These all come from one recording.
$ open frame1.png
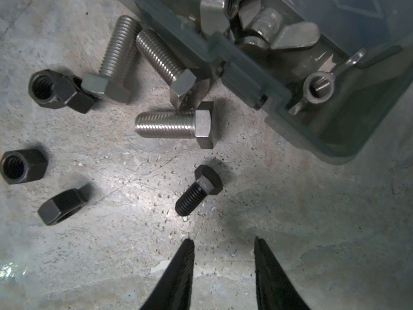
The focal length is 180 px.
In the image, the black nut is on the left.
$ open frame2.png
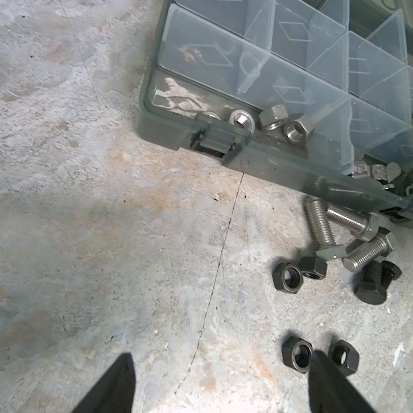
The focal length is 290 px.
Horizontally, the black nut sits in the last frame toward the right.
